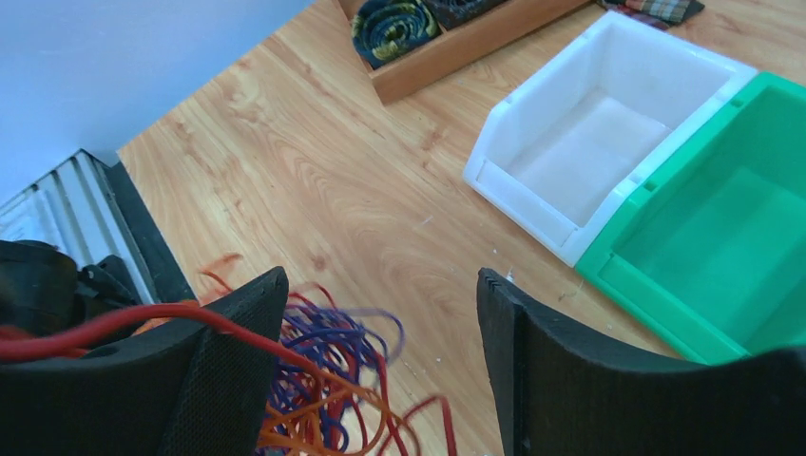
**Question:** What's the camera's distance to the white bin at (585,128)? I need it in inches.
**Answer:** 15.0 inches from the camera.

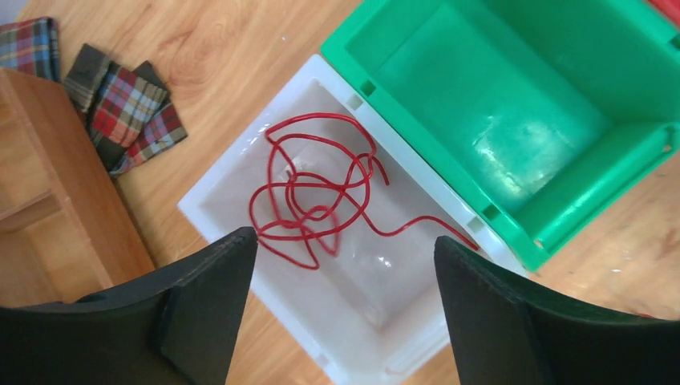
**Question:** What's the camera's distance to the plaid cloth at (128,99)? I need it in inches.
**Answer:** 11.0 inches from the camera.

